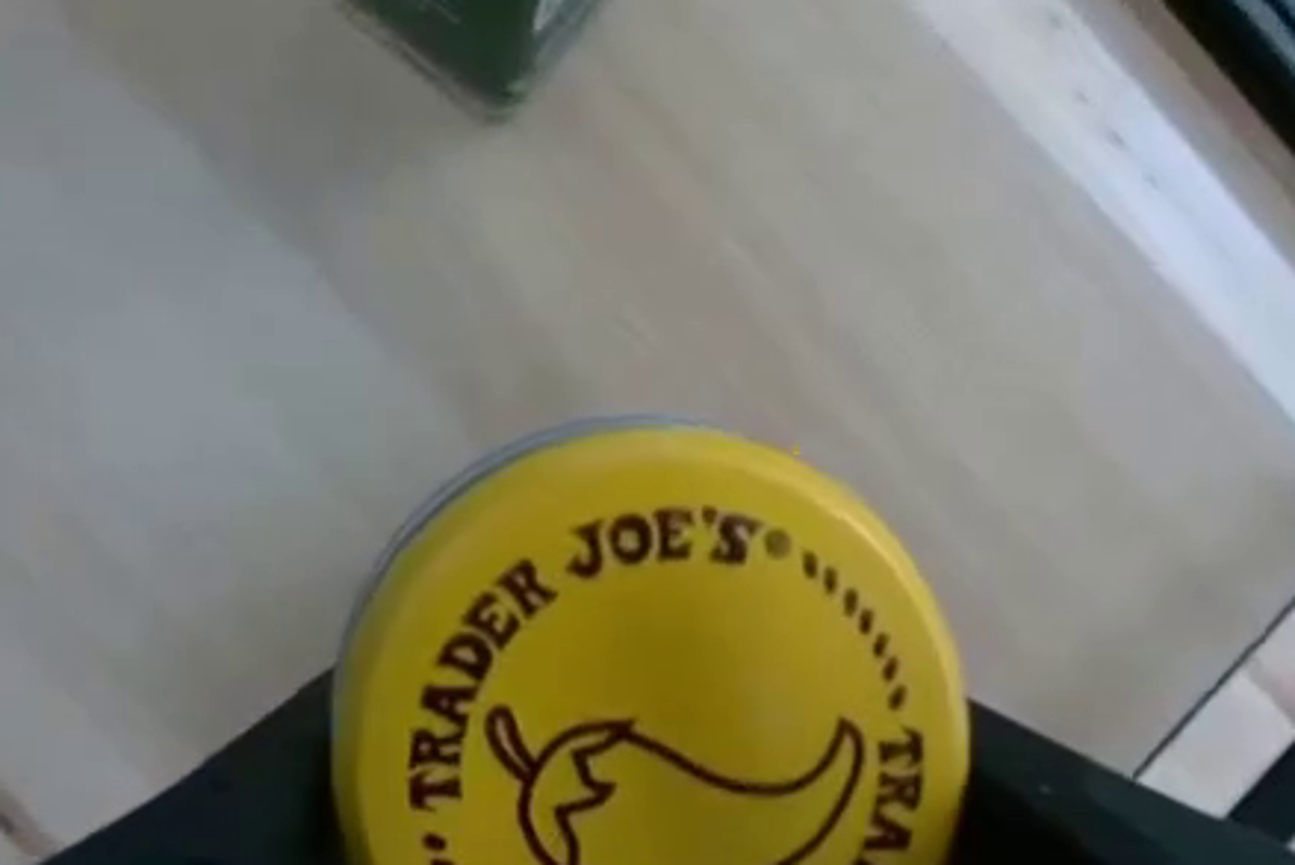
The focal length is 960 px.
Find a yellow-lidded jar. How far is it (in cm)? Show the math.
Position in the image: (650, 721)
Opposite edges: (337, 730), (966, 730)
Size in the image = 966 - 337 = 629 px
Real size ≈ 4.7 cm
Distance from the camera = focal length * real size / size in the image = 960 * 4.7 / 629 = 7.2 cm
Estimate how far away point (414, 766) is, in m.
0.070
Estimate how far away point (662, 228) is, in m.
0.181
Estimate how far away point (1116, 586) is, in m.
0.191
